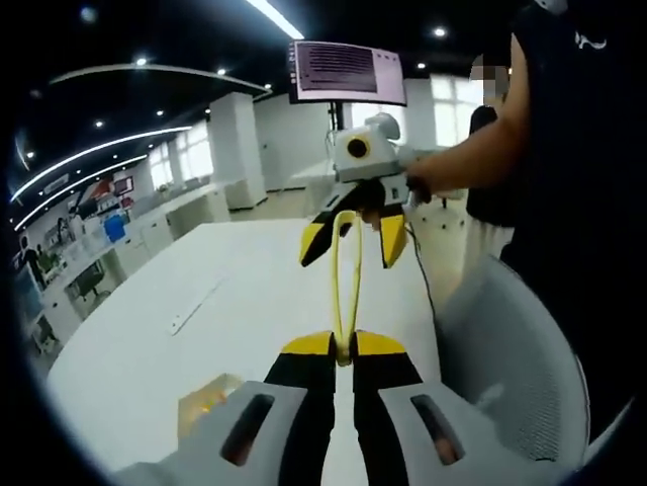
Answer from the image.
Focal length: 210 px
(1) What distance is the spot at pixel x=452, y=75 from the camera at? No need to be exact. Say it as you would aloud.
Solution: three thousand one hundred seventy millimetres
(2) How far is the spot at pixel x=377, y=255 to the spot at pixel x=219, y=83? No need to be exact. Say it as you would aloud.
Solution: four thousand five hundred twenty-three millimetres
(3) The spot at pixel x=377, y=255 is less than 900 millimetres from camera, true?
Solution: yes
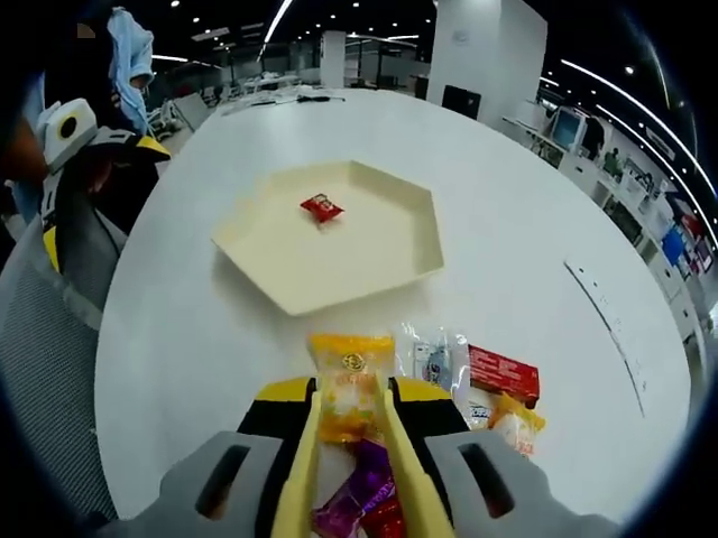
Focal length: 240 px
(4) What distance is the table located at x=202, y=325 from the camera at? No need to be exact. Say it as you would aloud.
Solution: one hundred sixty-three millimetres
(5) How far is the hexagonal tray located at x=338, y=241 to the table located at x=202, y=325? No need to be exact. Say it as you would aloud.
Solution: one hundred forty-five millimetres
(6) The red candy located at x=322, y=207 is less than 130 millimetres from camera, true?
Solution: no
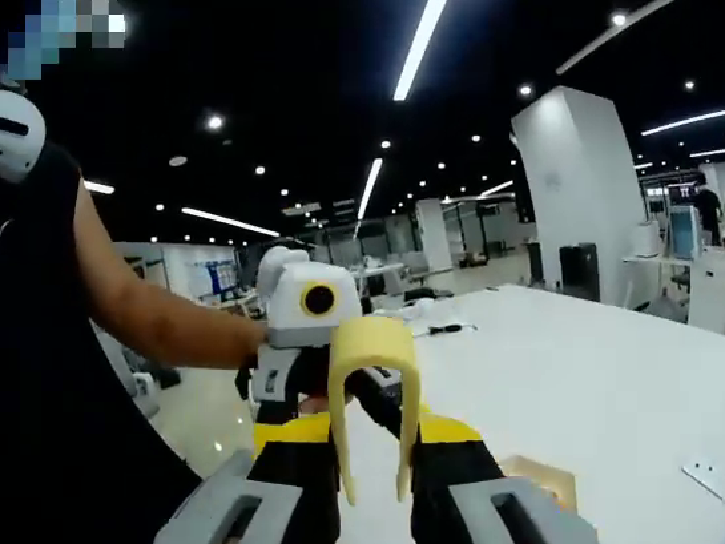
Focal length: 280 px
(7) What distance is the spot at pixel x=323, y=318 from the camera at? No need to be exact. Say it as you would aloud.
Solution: two hundred nineteen millimetres
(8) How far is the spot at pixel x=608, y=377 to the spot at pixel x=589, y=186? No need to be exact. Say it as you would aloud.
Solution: two thousand four hundred fifty-five millimetres
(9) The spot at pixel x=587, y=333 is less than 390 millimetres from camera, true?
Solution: no
